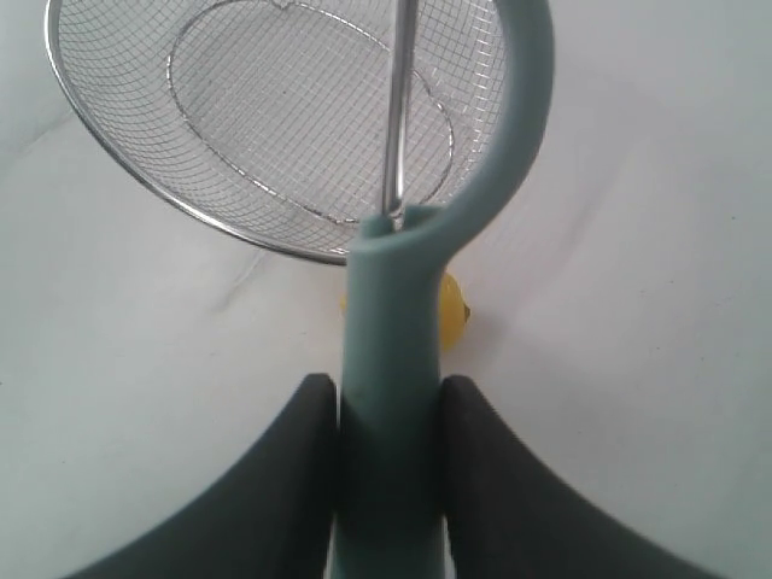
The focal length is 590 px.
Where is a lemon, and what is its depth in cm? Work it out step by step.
Location: (454, 309)
Opposite edges: (454, 278), (454, 345)
Span in the image = 345 − 278 = 67 px
Real span ≈ 3.6 cm
Depth = focal length × real span / span in the image = 590 × 3.6 / 67 = 31.7 cm
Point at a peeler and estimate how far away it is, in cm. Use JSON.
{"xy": [392, 326], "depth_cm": 10.4}
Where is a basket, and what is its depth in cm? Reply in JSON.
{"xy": [145, 181], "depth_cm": 31.0}
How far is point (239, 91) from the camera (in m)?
0.406
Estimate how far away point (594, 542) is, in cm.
6.5
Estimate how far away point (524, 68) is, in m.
0.114
